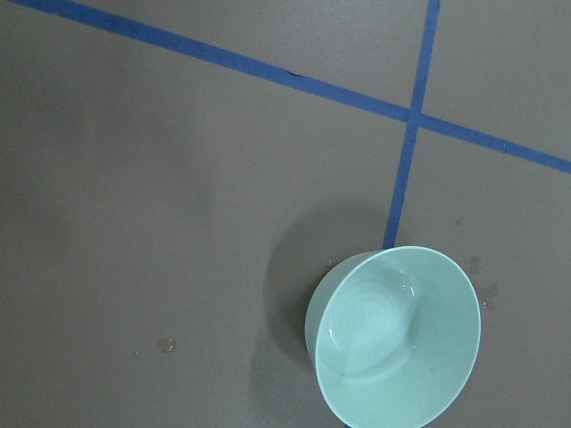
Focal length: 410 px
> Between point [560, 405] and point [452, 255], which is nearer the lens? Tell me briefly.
Looking at point [452, 255] and point [560, 405], what sits nearer the lens is point [452, 255].
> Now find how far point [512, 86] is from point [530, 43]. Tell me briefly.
Point [530, 43] and point [512, 86] sit about 1.5 in from each other.
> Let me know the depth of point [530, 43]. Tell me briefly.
The estimated depth of point [530, 43] from the camera is 12.8 in.
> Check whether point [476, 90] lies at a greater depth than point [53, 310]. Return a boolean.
true
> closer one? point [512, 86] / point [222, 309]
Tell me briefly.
Of point [222, 309] and point [512, 86], the one nearer the lens is point [222, 309].
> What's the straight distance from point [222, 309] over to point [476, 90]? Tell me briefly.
The direct distance between point [222, 309] and point [476, 90] works out to 9.7 in.
